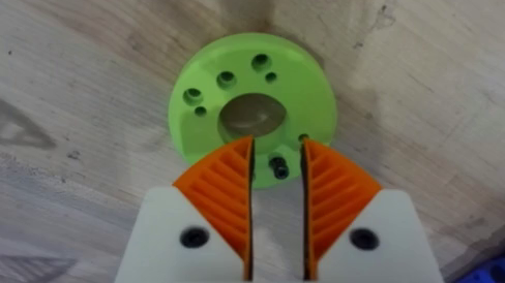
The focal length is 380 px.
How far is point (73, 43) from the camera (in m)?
0.188
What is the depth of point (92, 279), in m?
0.280
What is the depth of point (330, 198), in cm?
13.6
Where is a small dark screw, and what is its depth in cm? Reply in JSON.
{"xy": [279, 167], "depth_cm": 22.1}
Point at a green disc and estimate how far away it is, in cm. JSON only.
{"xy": [244, 86], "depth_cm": 18.4}
